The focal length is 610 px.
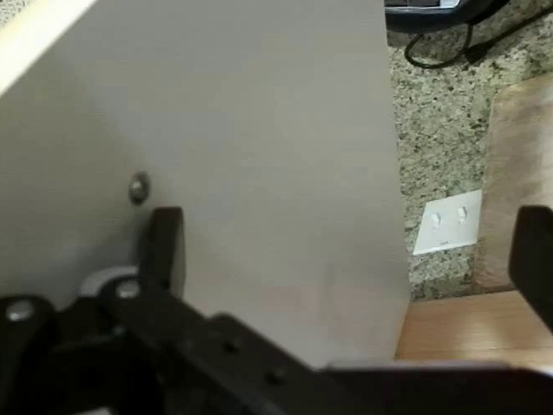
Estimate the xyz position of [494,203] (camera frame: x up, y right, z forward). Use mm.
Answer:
(7, 314, 907)

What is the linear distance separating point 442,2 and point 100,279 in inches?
25.54

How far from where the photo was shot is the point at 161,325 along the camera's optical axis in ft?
0.339

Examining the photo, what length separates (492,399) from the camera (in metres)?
0.093

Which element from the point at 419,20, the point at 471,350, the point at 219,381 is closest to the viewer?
the point at 219,381

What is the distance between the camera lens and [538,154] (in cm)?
90.4

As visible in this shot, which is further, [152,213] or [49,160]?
[152,213]

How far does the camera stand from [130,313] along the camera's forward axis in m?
0.108

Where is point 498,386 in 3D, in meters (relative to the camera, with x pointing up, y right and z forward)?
(-0.027, 0.034, 0.097)

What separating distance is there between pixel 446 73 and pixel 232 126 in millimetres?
950

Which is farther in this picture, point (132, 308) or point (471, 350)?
point (471, 350)

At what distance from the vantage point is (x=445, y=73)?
105.4cm

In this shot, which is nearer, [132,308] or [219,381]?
[219,381]

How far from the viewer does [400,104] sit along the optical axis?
114.0 centimetres

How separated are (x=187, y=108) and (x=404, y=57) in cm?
95.5

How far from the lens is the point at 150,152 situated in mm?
145

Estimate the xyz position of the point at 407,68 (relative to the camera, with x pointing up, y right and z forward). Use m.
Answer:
(0.244, 0.227, 1.070)

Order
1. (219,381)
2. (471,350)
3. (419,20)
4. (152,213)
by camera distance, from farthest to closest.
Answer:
(419,20)
(471,350)
(152,213)
(219,381)

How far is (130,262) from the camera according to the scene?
0.486 ft

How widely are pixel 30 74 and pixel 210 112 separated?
63 mm

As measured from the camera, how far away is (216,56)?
161 millimetres

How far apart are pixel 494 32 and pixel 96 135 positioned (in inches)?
37.65

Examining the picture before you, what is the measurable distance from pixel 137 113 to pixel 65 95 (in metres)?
0.023
